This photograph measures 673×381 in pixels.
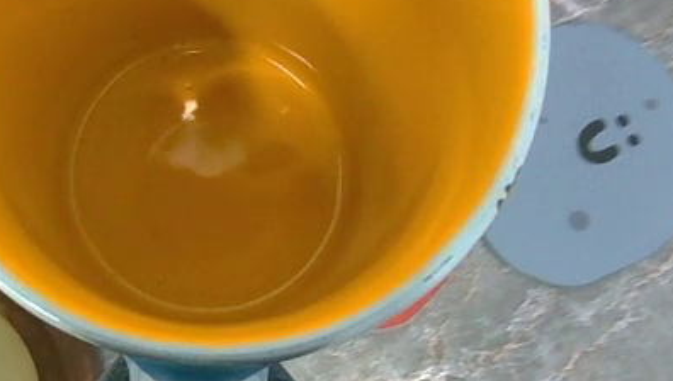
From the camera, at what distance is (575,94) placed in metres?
0.275

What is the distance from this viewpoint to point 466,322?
256mm

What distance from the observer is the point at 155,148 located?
5.49 inches

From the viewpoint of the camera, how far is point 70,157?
0.135 meters

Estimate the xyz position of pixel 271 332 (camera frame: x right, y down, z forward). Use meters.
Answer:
(-0.007, 0.015, 0.078)

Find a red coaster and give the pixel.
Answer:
(415, 310)

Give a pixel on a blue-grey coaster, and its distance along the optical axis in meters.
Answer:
(597, 155), 0.273 meters

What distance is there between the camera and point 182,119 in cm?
14.1

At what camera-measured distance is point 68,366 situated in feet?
0.742

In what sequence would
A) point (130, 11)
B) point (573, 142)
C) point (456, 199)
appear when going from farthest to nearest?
point (573, 142) > point (130, 11) > point (456, 199)

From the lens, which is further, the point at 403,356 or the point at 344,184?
the point at 403,356

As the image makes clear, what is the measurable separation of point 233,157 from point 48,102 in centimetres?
3.6

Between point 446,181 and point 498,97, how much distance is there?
14mm

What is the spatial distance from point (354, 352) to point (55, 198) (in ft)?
0.475

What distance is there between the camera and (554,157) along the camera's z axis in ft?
0.886

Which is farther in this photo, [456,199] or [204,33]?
[204,33]

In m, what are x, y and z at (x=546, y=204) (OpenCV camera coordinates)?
(0.070, 0.006, 0.267)

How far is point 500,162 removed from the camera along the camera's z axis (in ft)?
0.283

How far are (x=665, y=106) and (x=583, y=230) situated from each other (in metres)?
0.052
